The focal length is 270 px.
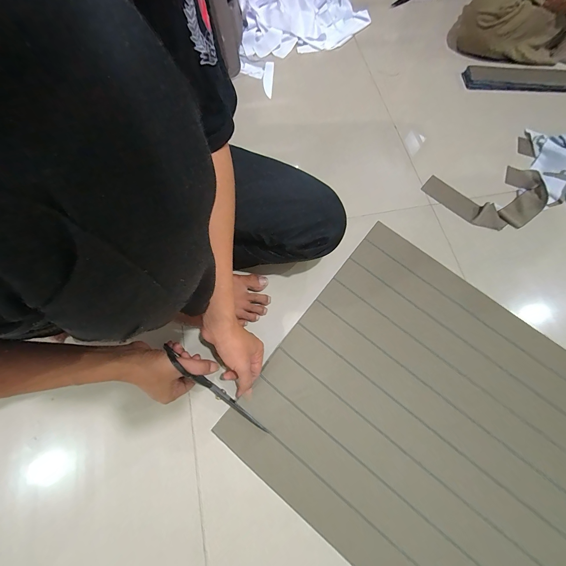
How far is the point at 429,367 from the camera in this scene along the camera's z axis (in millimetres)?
514

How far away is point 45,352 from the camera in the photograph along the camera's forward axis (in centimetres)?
34.7

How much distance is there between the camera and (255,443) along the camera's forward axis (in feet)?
1.512

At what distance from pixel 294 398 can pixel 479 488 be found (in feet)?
1.093

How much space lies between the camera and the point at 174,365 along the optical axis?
1.332ft

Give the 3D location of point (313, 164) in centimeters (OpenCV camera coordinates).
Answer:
(7.9, -30.3, 69.0)

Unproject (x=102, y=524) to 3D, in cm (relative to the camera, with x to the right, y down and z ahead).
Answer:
(-27.7, 37.1, 41.6)

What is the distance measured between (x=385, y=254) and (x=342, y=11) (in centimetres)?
82.2

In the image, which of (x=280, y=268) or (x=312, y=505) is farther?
(x=280, y=268)

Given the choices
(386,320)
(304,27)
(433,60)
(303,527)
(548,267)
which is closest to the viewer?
(303,527)

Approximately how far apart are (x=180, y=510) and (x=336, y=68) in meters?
1.109

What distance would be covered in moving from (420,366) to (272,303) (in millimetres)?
309

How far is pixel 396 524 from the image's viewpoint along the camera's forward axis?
430mm

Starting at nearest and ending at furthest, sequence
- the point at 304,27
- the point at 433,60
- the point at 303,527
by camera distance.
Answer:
the point at 303,527 < the point at 304,27 < the point at 433,60

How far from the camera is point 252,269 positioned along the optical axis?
0.570m

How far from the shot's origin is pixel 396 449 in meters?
0.466

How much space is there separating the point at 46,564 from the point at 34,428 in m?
0.191

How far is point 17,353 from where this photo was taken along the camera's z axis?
0.331 meters

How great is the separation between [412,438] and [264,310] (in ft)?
1.137

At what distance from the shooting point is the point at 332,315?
0.543 meters

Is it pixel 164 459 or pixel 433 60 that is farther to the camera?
pixel 433 60

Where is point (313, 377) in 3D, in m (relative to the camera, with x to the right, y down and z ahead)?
(0.056, 0.174, 0.500)

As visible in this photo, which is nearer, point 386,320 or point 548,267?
point 386,320
